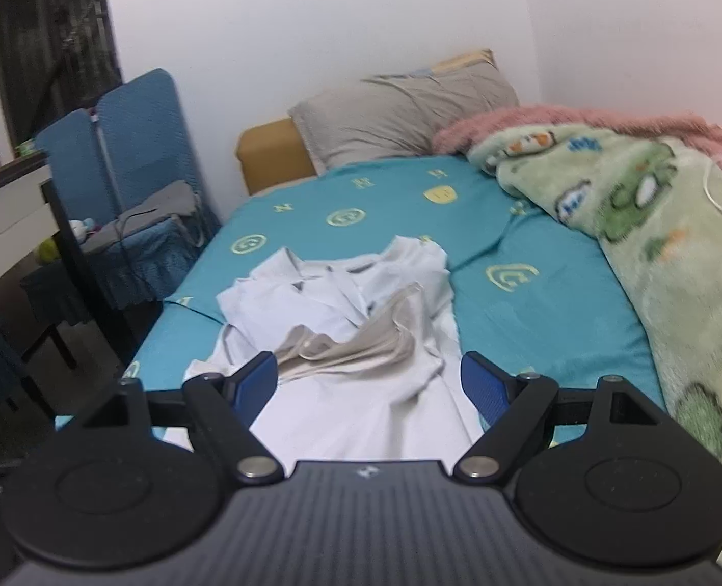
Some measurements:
Locate the green cartoon blanket and estimate the distance from the camera (meters). Answer "none" if you can't see it. Answer: <668, 238>, 0.287m
Estimate how far from the lens the grey pillow located at <403, 110> is. Answer "none" if you can't see it. Answer: 0.986m
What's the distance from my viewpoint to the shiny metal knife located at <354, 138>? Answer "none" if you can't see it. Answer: none
